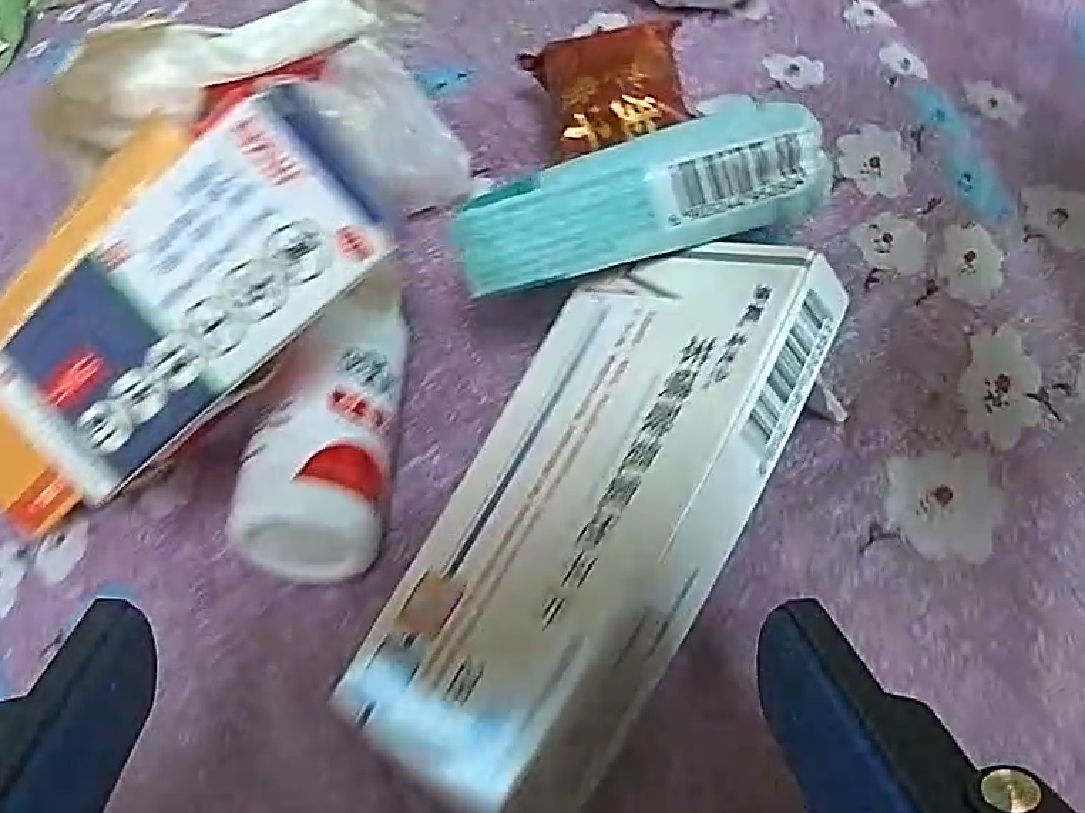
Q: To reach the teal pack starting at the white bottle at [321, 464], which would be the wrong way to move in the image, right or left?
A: left
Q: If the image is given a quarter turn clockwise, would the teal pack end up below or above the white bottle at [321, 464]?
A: below
